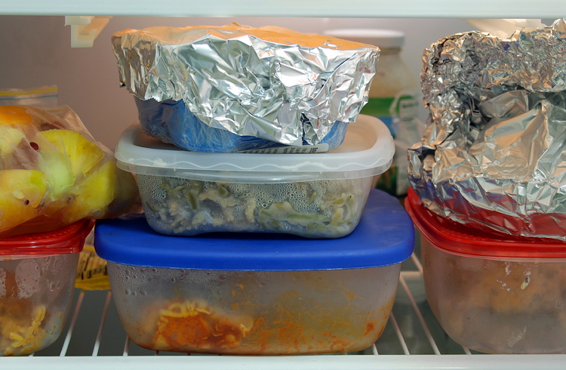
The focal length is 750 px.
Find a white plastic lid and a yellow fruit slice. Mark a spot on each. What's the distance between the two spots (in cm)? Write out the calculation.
White plastic lid: pixel (262, 167), depth ≈ 53.7 cm
Yellow fruit slice: pixel (74, 149), depth ≈ 56.8 cm
Difference across the image ≈ 14.3 cm
Depth difference = 56.8 - 53.7 = 3.1 cm
Total distance = √(difference across the image² + depth difference²) = √(14.3² + 3.1²) = 14.6 cm
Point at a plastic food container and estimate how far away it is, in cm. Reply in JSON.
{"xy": [257, 285], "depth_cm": 56.1}
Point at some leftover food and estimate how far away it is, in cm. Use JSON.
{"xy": [253, 206], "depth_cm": 55.7}
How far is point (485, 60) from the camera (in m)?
0.565
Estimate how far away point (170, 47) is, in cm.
49.2
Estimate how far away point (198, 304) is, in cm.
56.1
